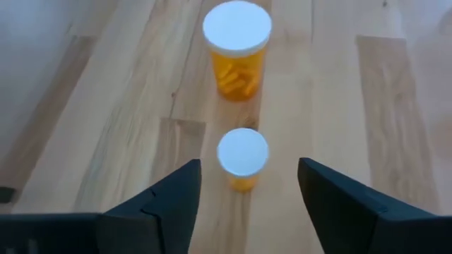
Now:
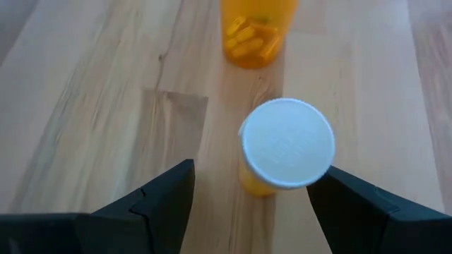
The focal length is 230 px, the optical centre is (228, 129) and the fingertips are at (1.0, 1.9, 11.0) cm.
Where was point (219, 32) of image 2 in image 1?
[213, 76]
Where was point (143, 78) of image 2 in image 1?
[161, 110]
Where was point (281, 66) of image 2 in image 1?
[259, 98]
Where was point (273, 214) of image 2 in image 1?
[249, 203]
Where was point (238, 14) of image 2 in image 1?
[226, 63]
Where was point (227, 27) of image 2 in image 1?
[219, 72]
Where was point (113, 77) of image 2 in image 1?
[140, 110]
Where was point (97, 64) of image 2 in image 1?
[129, 100]
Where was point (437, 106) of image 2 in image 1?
[374, 127]
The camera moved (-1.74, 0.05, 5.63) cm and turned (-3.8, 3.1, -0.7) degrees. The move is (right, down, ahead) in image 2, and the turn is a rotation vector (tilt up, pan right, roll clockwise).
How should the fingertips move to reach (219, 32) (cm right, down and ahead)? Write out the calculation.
In image 1: (213, 76)
Lens distortion: small
Without the rotation = (213, 76) rotated by (3.8, -3.1, 0.7) degrees = (201, 59)
Parallax in y = 59 − 32 = 27 px
Pixels from centre = 59 − 129 = -70 px
Depth = (focal length × move down − pixels from centre × move ahead) ÷ parallax = (230 × 0.05 − (-70) × 5.63) ÷ 27 = (11.5 − (-394.1)) ÷ 27 = 405.6 ÷ 27 = 15.0 cm
Right of the camera = (x − centre x) × depth ÷ focal length = (219 − 228) × 15.0 ÷ 230 = -0.6 cm
Down from the camera = (y − centre y) × depth ÷ focal length = (32 − 129) × 15.0 ÷ 230 = -6.3 cm
Offset = (right, down, depth) − fingertips = (-0.6, -6.3, 15.0) − (1.0, 1.9, 11.0) = (-1.6, -8.2, 4.0) cm
If I closed now, would that point be between the fingertips? no
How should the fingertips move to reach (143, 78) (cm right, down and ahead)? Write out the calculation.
In image 1: (161, 110)
Lens distortion: small
Without the rotation = (161, 110) rotated by (3.8, -3.1, 0.7) degrees = (147, 93)
Parallax in y = 93 − 78 = 15 px
Pixels from centre = 93 − 129 = -36 px
Depth = (focal length × move down − pixels from centre × move ahead) ÷ parallax = (230 × 0.05 − (-36) × 5.63) ÷ 15 = (11.5 − (-202.68)) ÷ 15 = 214.18 ÷ 15 = 14.3 cm
Right of the camera = (x − centre x) × depth ÷ focal length = (143 − 228) × 14.3 ÷ 230 = -5.3 cm
Down from the camera = (y − centre y) × depth ÷ focal length = (78 − 129) × 14.3 ÷ 230 = -3.2 cm
Offset = (right, down, depth) − fingertips = (-5.3, -3.2, 14.3) − (1.0, 1.9, 11.0) = (-6.3, -5.1, 3.3) cm
If I closed now, would that point be between the fingertips? no
